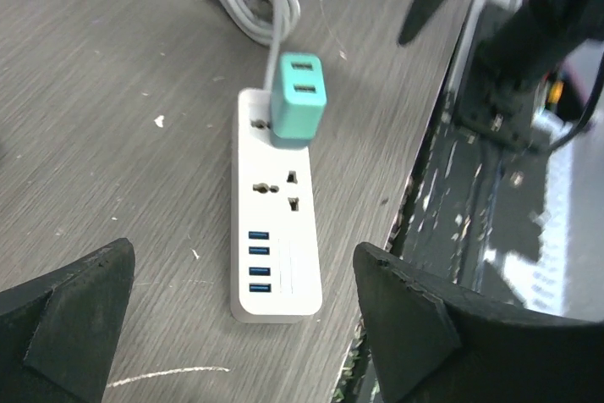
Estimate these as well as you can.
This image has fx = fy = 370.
fingertip advance needed to reach the white power strip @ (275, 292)	0.012 metres.
fingertip advance needed to reach the teal USB plug	0.094 metres.
hand lateral shift for the white power strip	0.017 metres to the right.
lateral correction for the teal USB plug	Right.
